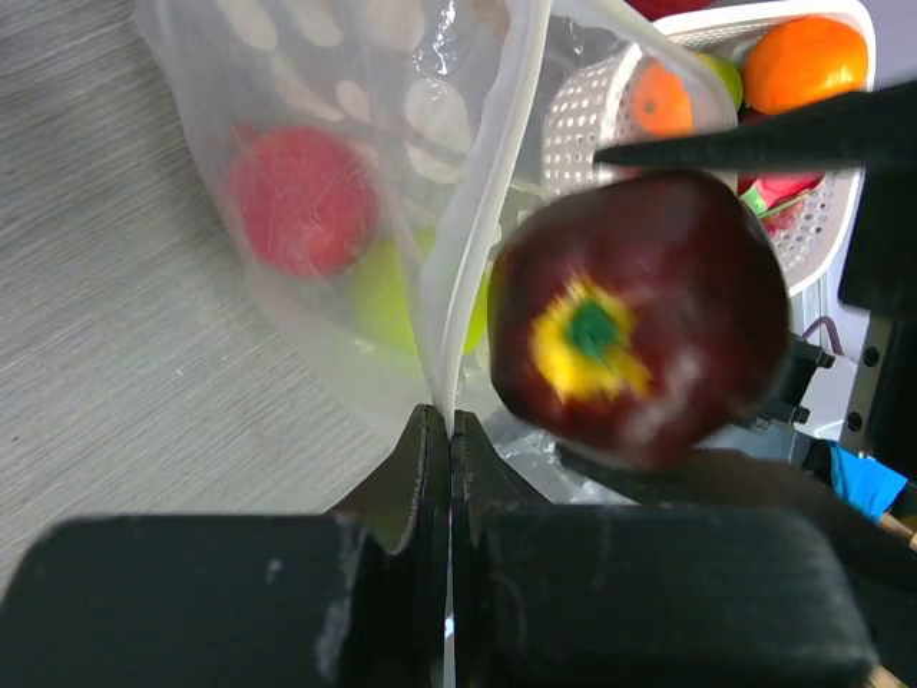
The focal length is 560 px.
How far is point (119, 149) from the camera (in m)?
0.27
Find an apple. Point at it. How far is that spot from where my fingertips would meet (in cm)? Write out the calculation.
Where the fingertips would meet: at (447, 416), depth ~ 14.9 cm
Apple: at (638, 307), depth ~ 11.6 cm
Forward = object depth - fingertip depth = 11.6 - 14.9 = -3.3 cm
Right of the fingertips ~ 4.0 cm
Down from the fingertips ~ -2.6 cm
Straight-line distance = sqrt(forward**2 + right**2 + down**2) = sqrt((-3.3)**2 + 4.0**2 + (-2.6)**2) = 5.8 cm
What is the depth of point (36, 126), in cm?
25.2
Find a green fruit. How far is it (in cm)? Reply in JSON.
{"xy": [727, 72], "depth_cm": 42.0}
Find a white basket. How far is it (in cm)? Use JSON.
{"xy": [591, 111], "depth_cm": 34.5}
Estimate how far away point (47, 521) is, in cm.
29.7
